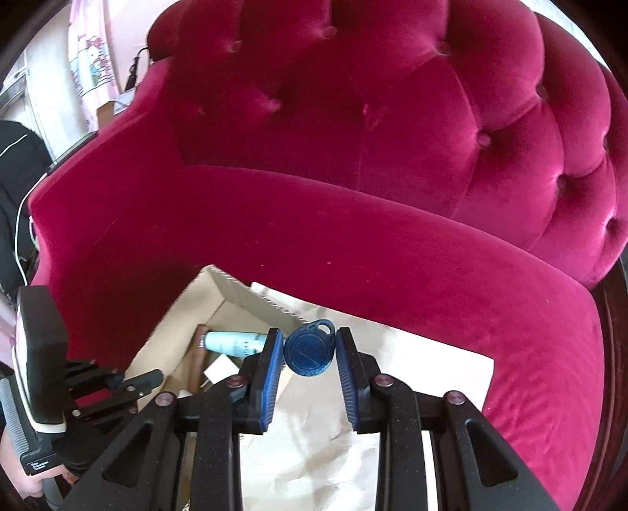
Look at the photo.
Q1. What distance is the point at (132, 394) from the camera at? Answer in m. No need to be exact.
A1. The camera is 0.14 metres from the point at (132, 394).

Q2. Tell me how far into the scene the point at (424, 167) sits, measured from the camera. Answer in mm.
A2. Maybe 325 millimetres.

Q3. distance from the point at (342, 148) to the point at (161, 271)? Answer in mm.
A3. ~342 millimetres

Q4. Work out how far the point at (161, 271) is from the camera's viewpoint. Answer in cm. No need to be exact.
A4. Looks like 30 centimetres.

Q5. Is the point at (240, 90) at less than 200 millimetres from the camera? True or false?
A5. false

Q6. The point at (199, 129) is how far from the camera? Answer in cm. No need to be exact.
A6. Maybe 43 centimetres.

